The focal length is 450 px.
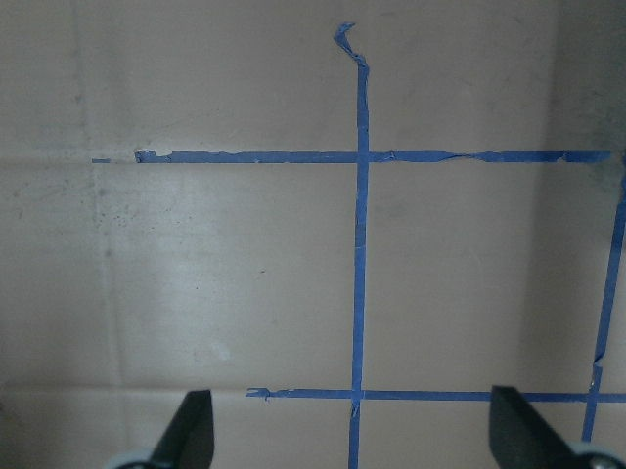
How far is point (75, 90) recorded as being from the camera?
1.336 feet

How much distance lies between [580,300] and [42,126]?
534mm

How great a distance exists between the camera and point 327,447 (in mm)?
481

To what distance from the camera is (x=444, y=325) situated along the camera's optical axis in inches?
17.56

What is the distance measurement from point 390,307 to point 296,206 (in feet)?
0.443

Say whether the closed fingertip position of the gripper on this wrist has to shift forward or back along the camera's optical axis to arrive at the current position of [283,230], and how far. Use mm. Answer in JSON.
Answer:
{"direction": "forward", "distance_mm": 270}

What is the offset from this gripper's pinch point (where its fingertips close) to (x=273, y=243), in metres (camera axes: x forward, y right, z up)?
(0.273, -0.054, 0.048)

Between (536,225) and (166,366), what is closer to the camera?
(536,225)

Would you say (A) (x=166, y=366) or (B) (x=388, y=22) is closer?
(B) (x=388, y=22)

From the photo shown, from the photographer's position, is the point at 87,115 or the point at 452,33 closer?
the point at 452,33

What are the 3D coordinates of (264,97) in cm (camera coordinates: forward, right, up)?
(40.3, -4.8, 12.0)

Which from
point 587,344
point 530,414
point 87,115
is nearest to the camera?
point 530,414

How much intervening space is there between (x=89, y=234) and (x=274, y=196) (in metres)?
0.184

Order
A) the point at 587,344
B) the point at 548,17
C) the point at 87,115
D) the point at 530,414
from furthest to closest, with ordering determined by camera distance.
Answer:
the point at 587,344, the point at 87,115, the point at 548,17, the point at 530,414

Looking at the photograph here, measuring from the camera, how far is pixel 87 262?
1.455ft

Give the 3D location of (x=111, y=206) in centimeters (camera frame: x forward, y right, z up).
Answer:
(43.0, -19.7, 2.4)

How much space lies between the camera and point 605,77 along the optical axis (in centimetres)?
39.0

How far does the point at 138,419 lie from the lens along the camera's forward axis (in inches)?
18.96

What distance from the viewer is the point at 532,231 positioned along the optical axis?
1.385 ft

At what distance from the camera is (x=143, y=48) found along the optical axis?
397 millimetres

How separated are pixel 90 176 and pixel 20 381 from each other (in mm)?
240

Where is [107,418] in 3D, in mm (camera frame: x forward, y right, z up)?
(483, -227, -201)

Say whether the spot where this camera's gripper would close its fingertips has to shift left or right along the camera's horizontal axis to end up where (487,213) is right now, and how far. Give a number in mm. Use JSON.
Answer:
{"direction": "right", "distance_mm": 146}

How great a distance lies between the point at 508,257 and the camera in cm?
42.8

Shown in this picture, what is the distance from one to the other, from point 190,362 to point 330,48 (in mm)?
334

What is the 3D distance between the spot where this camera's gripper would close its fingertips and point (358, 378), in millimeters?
317
